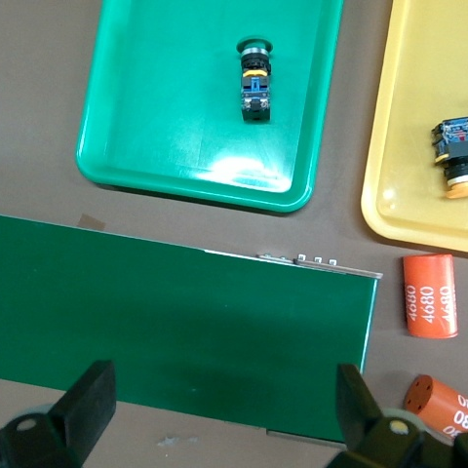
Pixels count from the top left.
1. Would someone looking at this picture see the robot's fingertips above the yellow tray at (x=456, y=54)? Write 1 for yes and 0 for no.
0
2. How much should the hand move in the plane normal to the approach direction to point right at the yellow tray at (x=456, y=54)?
right 23.4 cm / up 22.8 cm
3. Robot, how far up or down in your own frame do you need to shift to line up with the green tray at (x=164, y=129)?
up 14.7 cm
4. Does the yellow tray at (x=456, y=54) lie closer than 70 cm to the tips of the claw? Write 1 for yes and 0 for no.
1
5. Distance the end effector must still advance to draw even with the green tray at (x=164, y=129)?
27.3 cm
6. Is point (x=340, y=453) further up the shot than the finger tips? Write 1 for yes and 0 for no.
0
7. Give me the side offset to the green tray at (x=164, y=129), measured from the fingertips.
left 8.6 cm
